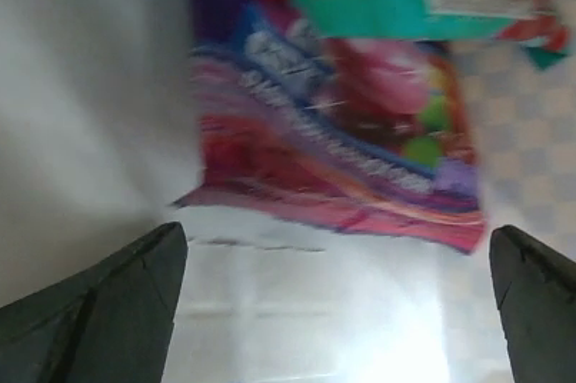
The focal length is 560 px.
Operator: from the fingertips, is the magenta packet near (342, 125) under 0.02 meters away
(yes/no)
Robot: No
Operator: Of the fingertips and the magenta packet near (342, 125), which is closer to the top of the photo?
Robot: The magenta packet near (342, 125)
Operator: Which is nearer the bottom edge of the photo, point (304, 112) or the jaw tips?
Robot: The jaw tips
